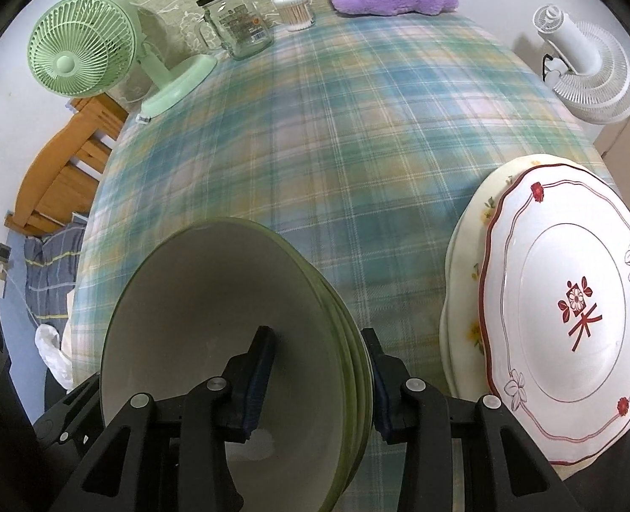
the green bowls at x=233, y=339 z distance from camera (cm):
12
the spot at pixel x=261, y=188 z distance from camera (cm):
22
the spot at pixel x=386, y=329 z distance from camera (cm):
15
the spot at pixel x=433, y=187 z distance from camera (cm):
17
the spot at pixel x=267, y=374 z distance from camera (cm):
9
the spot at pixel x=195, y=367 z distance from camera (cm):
12
